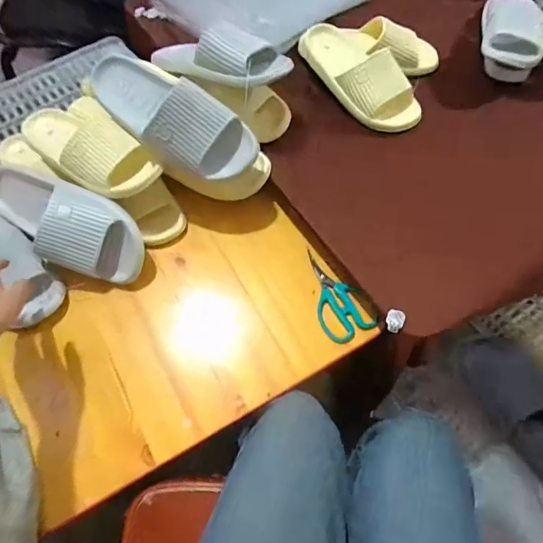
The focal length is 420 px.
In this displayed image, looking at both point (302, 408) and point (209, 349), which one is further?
point (209, 349)

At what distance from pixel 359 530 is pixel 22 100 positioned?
1078 mm

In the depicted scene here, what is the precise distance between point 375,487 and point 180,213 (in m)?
0.499

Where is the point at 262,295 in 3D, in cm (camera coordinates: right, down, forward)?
(-1.3, 3.7, 65.3)

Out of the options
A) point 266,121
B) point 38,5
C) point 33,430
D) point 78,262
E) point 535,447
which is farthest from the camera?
point 38,5

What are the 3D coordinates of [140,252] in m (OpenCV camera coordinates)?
(-0.201, -0.029, 0.639)

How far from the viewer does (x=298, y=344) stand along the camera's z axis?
2.003ft

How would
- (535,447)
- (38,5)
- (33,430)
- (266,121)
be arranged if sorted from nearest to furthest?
(535,447) → (33,430) → (266,121) → (38,5)

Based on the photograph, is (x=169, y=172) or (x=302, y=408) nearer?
(x=302, y=408)

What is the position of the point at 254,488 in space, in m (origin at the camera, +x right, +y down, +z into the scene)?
(-0.020, 0.255, 0.488)

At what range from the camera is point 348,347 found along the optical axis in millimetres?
604

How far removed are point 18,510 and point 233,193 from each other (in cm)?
51.7

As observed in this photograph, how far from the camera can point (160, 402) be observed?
22.65 inches

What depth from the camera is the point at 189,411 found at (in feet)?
1.866

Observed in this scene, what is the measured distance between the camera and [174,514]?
547mm

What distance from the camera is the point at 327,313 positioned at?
2.068ft

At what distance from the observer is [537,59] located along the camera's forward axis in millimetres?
768

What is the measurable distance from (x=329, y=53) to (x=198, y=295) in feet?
1.744

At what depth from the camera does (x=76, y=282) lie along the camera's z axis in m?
0.662

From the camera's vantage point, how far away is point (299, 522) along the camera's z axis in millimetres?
464

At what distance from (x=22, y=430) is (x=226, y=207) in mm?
453

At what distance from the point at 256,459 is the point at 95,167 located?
1.618 ft

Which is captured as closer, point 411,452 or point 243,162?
point 411,452
